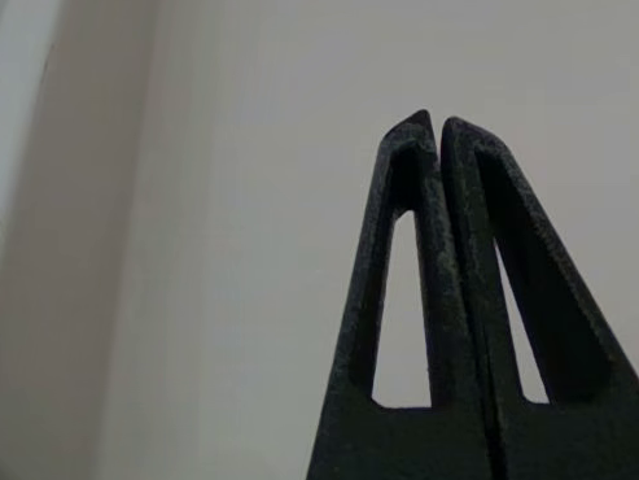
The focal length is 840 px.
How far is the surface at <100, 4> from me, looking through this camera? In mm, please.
Maybe 244 millimetres.

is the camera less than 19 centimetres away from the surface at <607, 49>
no

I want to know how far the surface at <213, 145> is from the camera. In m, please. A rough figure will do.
Close to 0.26 metres.

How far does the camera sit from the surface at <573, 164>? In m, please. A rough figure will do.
The surface at <573, 164> sits about 0.24 metres away.

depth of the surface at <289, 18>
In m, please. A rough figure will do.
The surface at <289, 18> sits about 0.29 metres away.

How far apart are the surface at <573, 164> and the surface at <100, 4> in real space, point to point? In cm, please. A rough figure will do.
Approximately 15 centimetres.

